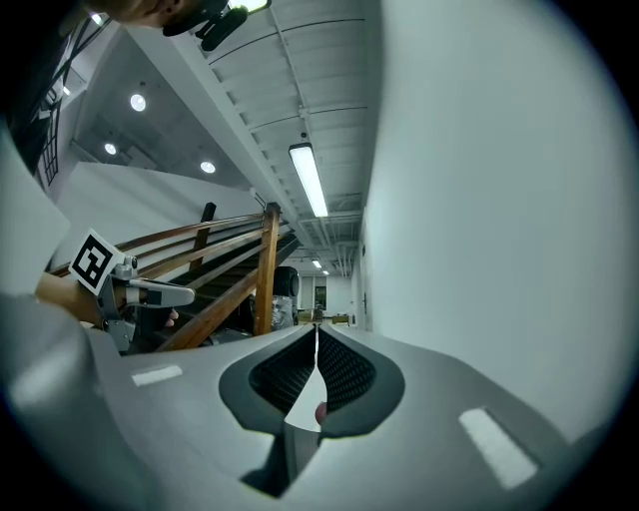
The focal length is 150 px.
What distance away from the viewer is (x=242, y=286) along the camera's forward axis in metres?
1.463

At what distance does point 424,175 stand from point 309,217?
2.390 metres

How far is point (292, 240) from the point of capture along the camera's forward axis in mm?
3170

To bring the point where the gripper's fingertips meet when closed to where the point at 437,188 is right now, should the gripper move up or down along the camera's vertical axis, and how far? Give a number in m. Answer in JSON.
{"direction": "up", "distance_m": 0.240}

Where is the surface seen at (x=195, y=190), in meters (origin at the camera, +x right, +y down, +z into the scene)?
(-2.098, -1.099, 2.153)

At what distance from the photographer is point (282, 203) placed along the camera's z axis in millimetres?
2023

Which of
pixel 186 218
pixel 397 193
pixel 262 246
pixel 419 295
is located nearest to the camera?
pixel 419 295

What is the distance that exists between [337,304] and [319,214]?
3.142 meters

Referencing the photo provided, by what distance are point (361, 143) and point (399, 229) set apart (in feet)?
3.763

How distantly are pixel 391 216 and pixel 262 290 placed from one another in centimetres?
149.8

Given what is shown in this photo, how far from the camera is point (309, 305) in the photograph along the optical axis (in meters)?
4.444

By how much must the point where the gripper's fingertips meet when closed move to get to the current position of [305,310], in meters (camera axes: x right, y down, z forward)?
(-0.301, 1.687, 4.292)

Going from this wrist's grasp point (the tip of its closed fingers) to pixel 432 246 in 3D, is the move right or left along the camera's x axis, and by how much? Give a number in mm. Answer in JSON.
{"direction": "right", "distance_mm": 382}

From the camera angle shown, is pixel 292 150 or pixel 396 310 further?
pixel 292 150

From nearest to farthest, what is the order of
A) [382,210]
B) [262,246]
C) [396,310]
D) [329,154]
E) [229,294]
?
1. [396,310]
2. [382,210]
3. [229,294]
4. [329,154]
5. [262,246]

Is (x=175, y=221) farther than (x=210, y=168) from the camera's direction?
No

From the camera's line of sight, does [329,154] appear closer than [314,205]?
Yes

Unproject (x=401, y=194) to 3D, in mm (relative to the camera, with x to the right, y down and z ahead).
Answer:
(404, -275, 632)

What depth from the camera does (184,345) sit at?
761mm

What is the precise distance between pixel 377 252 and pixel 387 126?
0.924 m

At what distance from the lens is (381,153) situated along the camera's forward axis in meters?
0.831

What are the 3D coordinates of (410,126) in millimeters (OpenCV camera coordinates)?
(351, -465, 409)

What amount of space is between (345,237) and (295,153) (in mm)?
2368

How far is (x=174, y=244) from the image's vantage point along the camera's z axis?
1.767 meters

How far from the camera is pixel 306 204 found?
2393mm

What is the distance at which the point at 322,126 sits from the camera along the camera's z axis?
116.3 cm

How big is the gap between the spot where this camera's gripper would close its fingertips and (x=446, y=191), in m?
0.463
